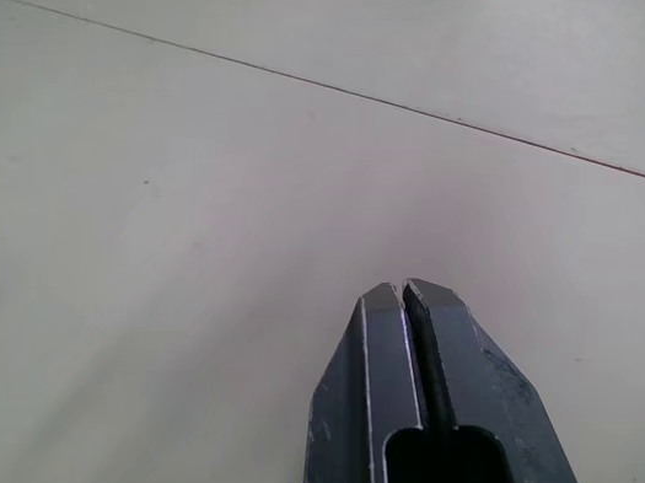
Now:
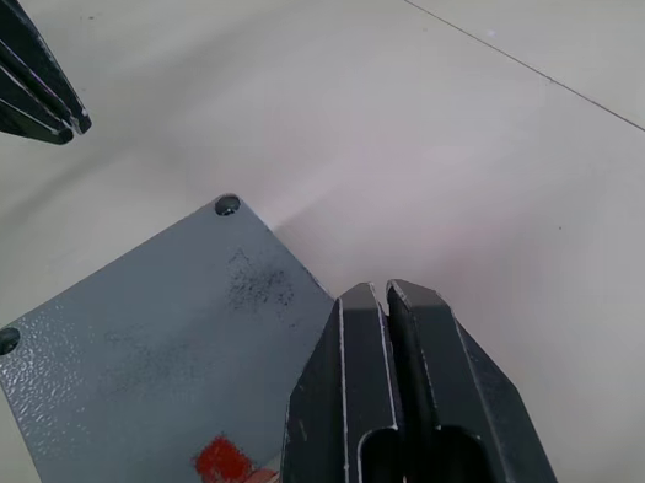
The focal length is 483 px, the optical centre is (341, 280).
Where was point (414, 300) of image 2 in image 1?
on the gripper
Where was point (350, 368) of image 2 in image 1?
on the gripper
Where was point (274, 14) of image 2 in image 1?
out of view
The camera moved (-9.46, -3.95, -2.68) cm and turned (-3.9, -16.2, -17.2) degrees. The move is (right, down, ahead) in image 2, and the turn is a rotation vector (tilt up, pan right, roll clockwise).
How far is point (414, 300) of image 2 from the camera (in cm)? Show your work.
Same point in image 1: it moves with the camera, so can't triangulate
Depth by eye ~ 8.5 cm
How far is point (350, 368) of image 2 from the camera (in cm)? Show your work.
Same point in image 1: it moves with the camera, so can't triangulate
Depth by eye ~ 7.0 cm
